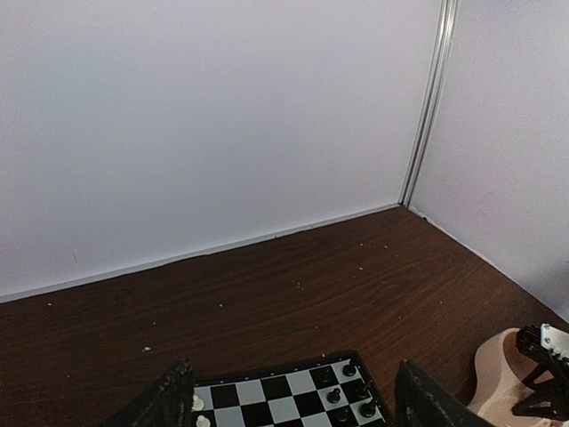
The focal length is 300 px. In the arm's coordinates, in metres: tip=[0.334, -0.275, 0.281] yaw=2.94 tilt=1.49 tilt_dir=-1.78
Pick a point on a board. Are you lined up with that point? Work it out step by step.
Board: at (283, 396)
Going straight down, the gripper lands: below the picture
Gap right in the picture ≈ 0.015 m
Gap up in the picture ≈ 0.122 m
Picture right, in the arm's axes = (cos(yaw), sin(yaw)) = (cos(2.94), sin(2.94)) = (-0.980, 0.200)
Picture up, in the arm's axes = (-sin(yaw), cos(yaw)) = (-0.200, -0.980)
Move = gap right × picture right + gap up × picture up = 0.015 × (-0.980, 0.200) + 0.122 × (-0.200, -0.980) = (-0.039, -0.117) m
Goal = tip + move = (0.334, -0.275) + (-0.039, -0.117) = (0.295, -0.392) m
Length of the move = √((-0.039)² + (-0.117)²) = 0.123 m
Lined up (within 0.02 m)? 0.123 ≥ 0.02, so no
